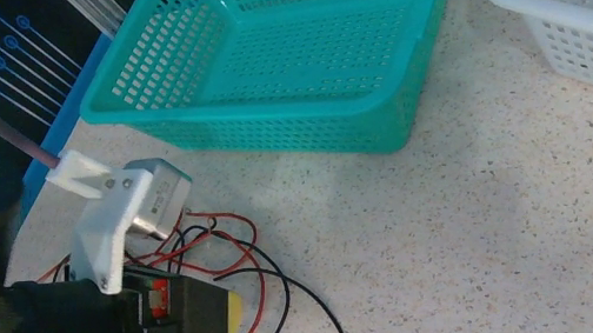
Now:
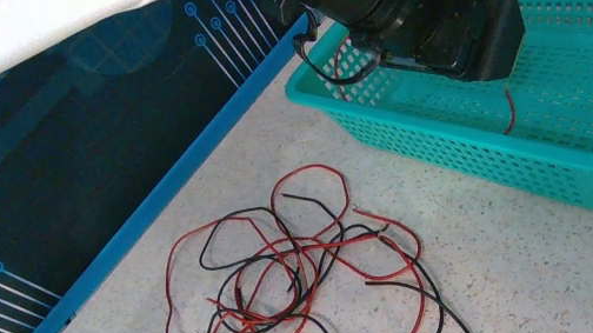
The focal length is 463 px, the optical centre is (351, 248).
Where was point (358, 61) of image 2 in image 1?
[154, 70]
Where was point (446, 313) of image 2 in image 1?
[290, 283]
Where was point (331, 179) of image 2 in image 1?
hidden
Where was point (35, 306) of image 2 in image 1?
out of view
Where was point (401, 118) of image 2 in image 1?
[192, 111]
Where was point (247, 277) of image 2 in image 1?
hidden
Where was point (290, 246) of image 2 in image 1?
hidden
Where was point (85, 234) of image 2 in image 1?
out of view
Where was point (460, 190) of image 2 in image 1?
[280, 167]
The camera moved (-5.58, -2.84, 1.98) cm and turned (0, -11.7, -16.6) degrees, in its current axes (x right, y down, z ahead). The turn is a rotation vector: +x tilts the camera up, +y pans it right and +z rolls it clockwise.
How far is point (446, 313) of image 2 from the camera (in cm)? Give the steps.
In image 1: (290, 283)
Lens distortion: small
With the camera's turn undone = (290, 283) rotated by (0, 11.7, 16.6) degrees = (376, 278)
Shift in x = 376 - 446 = -70 px
Pixels from centre = 376 - 351 = 25 px
Depth = (focal length * move right - pixels from centre * move ahead) / shift = (463 * (-5.58) - 25 * 1.98) / (-70) = (-2583.54 - 49.5) / (-70) = -2633.04 / (-70) = 37.6 cm
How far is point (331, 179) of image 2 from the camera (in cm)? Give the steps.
In image 1: hidden, so can't triangulate
Depth: about 53.2 cm
